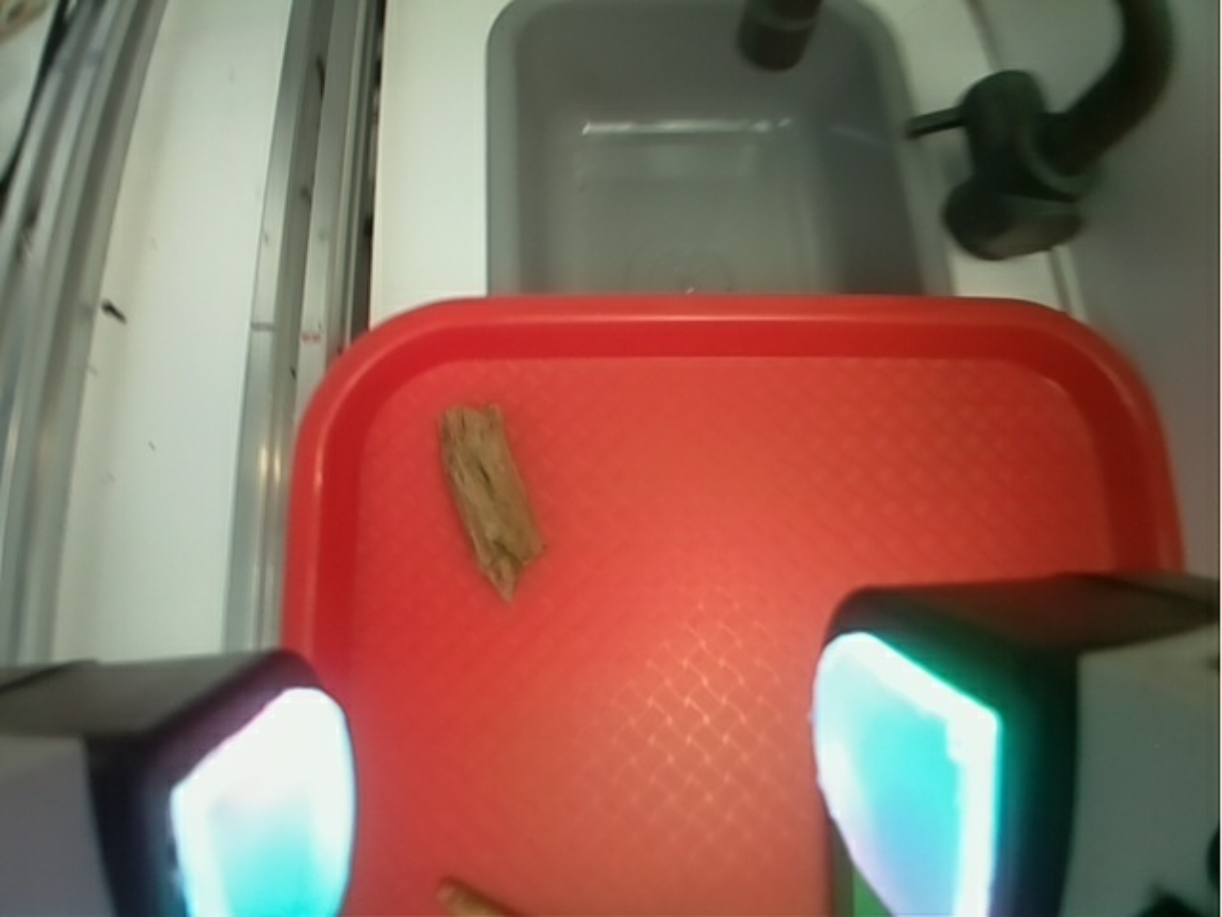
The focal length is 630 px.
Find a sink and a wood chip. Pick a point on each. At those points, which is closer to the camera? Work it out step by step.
Sink: at (707, 172), depth ≈ 27.5 cm
Wood chip: at (491, 497), depth ≈ 19.7 cm
Comparison: 19.7 < 27.5
Answer: wood chip
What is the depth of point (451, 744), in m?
0.193
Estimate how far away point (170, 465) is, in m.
0.216
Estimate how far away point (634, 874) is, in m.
0.185
